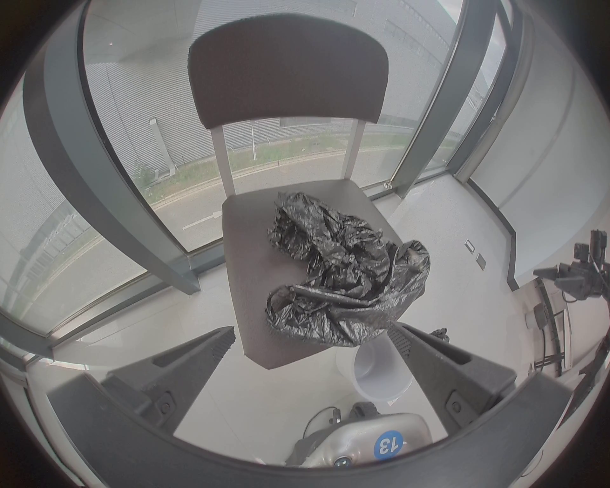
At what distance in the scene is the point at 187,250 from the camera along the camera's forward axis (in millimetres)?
639

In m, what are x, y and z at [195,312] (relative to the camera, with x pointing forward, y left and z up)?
(0.590, 0.473, -0.286)

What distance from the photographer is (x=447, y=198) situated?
4.409 feet

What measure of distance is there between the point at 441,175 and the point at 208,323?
2637 millimetres

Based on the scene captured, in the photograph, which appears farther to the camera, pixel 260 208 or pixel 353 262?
pixel 260 208

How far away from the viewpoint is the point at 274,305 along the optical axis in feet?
0.787

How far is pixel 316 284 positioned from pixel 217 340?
18.5 centimetres

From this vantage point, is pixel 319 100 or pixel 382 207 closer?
pixel 319 100

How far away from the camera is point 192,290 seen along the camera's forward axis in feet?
1.998

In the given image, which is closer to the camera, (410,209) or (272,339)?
(272,339)

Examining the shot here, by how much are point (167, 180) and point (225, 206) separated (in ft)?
0.833

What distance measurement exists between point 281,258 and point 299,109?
28.8cm

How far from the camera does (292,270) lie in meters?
0.277

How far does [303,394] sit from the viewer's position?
0.493m

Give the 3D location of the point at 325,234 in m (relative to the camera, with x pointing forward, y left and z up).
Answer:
(0.238, -0.028, 0.015)

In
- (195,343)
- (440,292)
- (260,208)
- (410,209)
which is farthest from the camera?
(410,209)

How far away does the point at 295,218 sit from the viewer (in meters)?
0.253

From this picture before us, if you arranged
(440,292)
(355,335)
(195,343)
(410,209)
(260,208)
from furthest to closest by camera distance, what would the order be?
(410,209) > (440,292) > (260,208) > (355,335) > (195,343)

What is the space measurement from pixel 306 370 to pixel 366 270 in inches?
21.31

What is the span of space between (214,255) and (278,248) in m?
0.530

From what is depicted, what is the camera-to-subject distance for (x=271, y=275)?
0.269 metres

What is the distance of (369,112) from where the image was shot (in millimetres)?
303

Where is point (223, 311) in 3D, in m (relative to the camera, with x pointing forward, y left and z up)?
(0.615, 0.345, -0.276)
